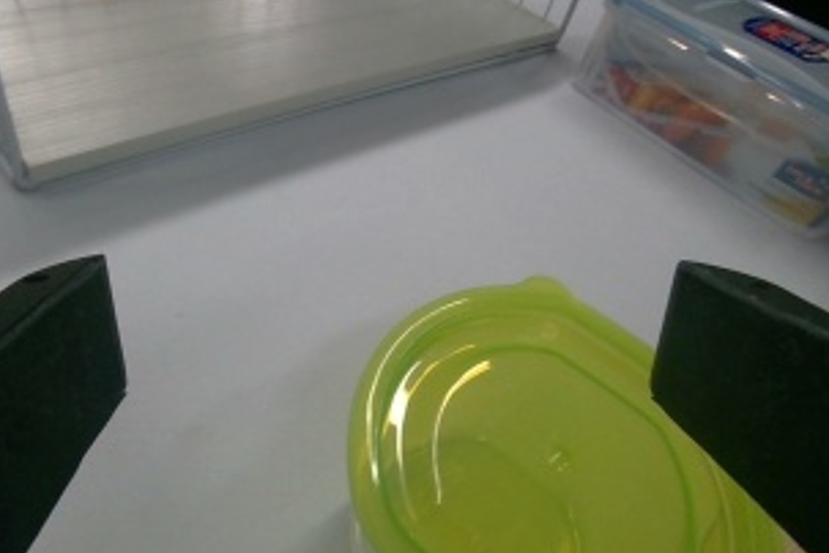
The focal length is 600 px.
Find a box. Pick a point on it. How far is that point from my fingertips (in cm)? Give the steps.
Where the fingertips would meet: at (400, 309), depth ≈ 11.2 cm
Box: at (789, 113), depth ≈ 31.9 cm
Forward = object depth − fingertip depth = 31.9 − 11.2 = 20.7 cm
Right of the fingertips ≈ 22.9 cm
Down from the fingertips ≈ -10.2 cm
Total distance = √(forward² + right² + down²) = √(20.7² + 22.9² + (-10.2)²) = 32.5 cm
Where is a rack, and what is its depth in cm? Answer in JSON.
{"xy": [102, 64], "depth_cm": 30.9}
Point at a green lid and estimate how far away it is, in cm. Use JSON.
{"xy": [551, 510], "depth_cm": 18.9}
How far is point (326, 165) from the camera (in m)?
0.307
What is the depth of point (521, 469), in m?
0.196
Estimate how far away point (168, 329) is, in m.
0.221
